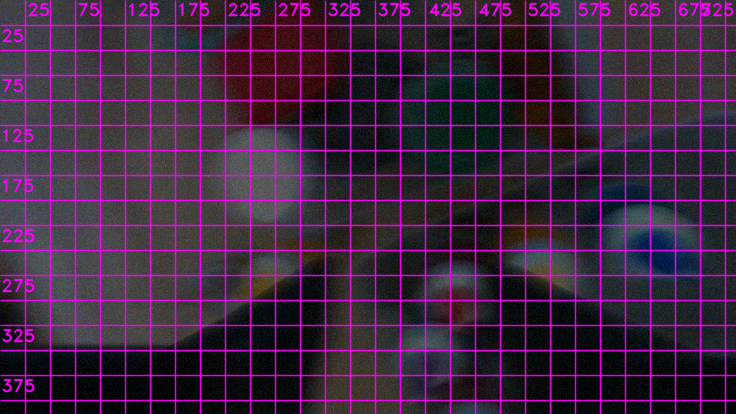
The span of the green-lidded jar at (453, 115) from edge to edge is 0.046 meters.
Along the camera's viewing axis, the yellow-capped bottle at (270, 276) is 0.193 meters out.
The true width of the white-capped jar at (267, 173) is 0.052 meters.
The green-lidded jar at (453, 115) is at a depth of 0.145 meters.
